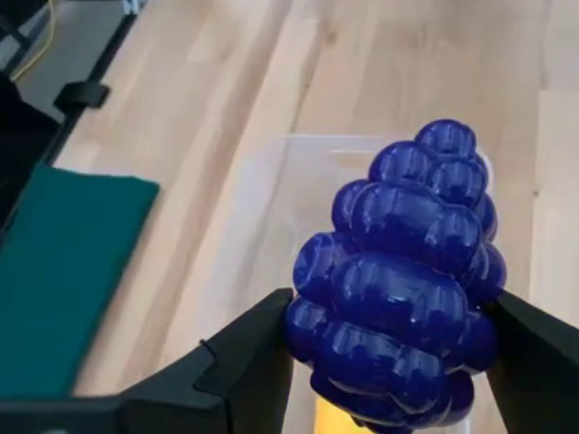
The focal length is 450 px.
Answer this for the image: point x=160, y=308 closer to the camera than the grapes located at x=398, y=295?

no

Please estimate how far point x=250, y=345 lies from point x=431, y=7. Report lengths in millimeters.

Around 413 millimeters.

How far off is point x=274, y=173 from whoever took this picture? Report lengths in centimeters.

36.3 centimeters.

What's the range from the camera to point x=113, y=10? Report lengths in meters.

Maybe 2.094 meters.

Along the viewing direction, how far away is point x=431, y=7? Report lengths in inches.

Somewhere near 15.8 inches.

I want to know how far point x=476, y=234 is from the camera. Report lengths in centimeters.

Somewhere near 8.3 centimeters.

